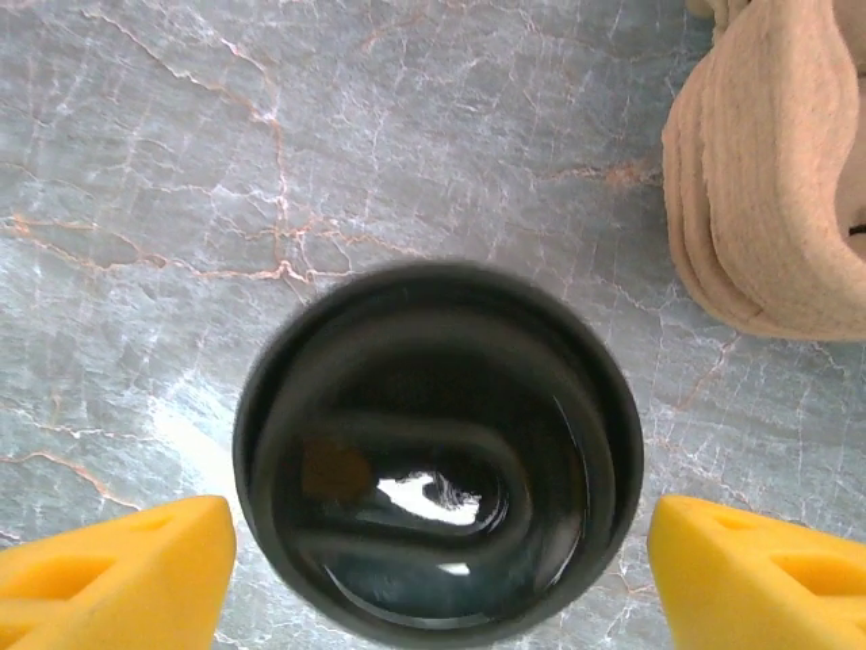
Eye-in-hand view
Suppose the black lid located at (440,452) and the brown pulp cup carrier located at (765,132) swapped spots. In the image, which side of the brown pulp cup carrier located at (765,132) would the black lid located at (440,452) then be on: right or left? right
If a zoomed-in crop is centered on the brown pulp cup carrier located at (765,132) and I want it on the black lid located at (440,452) instead, which way do I slide the crop, left or right? left
Suppose the image is a map with north at the bottom. Is the brown pulp cup carrier located at (765,132) north of the black lid located at (440,452)? no
Which of the black lid located at (440,452) or the brown pulp cup carrier located at (765,132) survives longer if the picture is cropped downward from its top? the black lid
